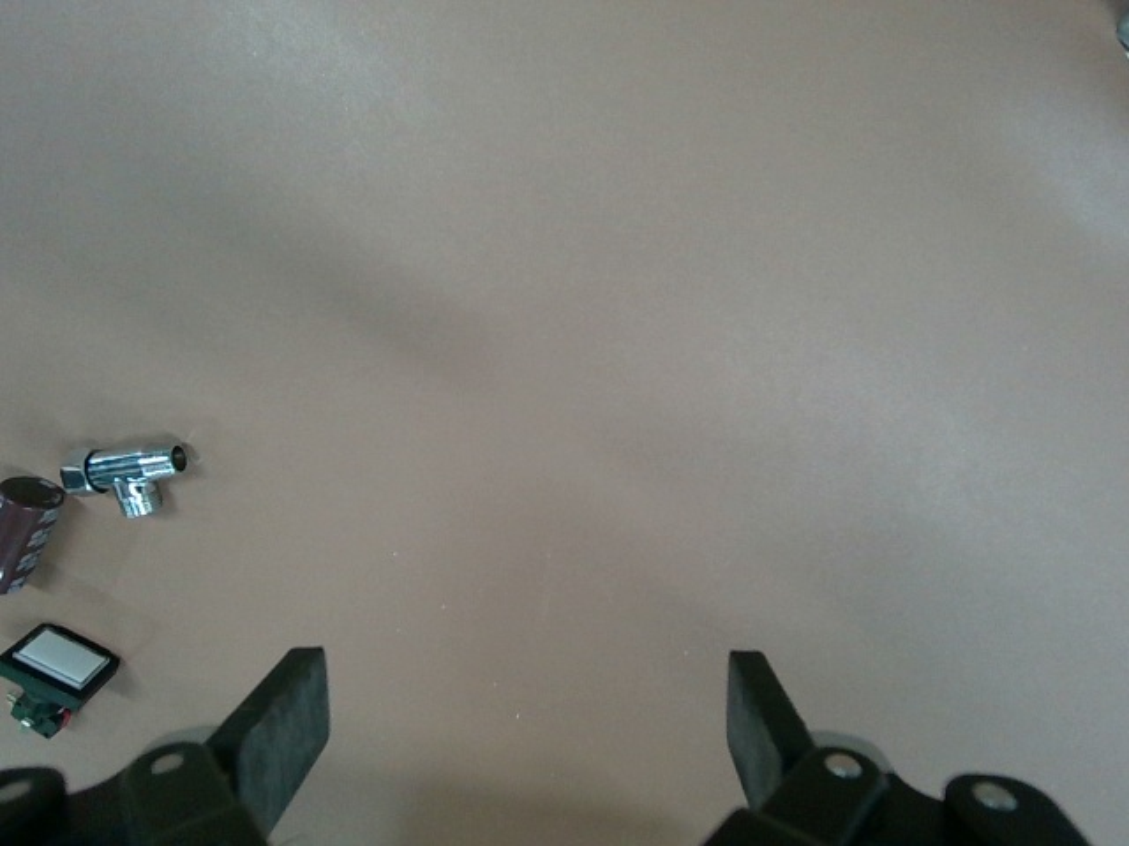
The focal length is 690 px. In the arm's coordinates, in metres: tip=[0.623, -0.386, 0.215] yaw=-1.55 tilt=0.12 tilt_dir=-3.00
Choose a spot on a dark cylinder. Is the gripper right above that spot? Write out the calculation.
Dark cylinder: pixel (29, 501)
Spot straight below the gripper: (545, 459)
Error right in the picture ≈ -0.277 m
Error up in the picture ≈ -0.012 m
Picture right, in the arm's axes = (cos(yaw), sin(yaw)) = (cos(-1.55), sin(-1.55)) = (0.021, -1.000)
Picture up, in the arm's axes = (-sin(yaw), cos(yaw)) = (1.000, 0.021)
Move = error right × picture right + error up × picture up = -0.277 × (0.021, -1.000) + (-0.012) × (1.000, 0.021) = (-0.018, 0.277) m
Target = tip + move = (0.623, -0.386) + (-0.018, 0.277) = (0.605, -0.109) m
Length of the move = √((-0.018)² + 0.277²) = 0.278 m
Lined up (within 0.02 m)? 0.278 ≥ 0.02, so no
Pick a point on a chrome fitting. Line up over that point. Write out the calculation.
Chrome fitting: pixel (131, 474)
Spot straight below the gripper: (545, 459)
Error right in the picture ≈ -0.220 m
Error up in the picture ≈ 0.001 m
Picture right, in the arm's axes = (cos(yaw), sin(yaw)) = (cos(-1.55), sin(-1.55)) = (0.021, -1.000)
Picture up, in the arm's axes = (-sin(yaw), cos(yaw)) = (1.000, 0.021)
Move = error right × picture right + error up × picture up = -0.220 × (0.021, -1.000) + 0.001 × (1.000, 0.021) = (-0.004, 0.220) m
Target = tip + move = (0.623, -0.386) + (-0.004, 0.220) = (0.619, -0.166) m
Length of the move = √((-0.004)² + 0.220²) = 0.220 m
Already lined up (within 0.02 m)? 0.220 ≥ 0.02, so no
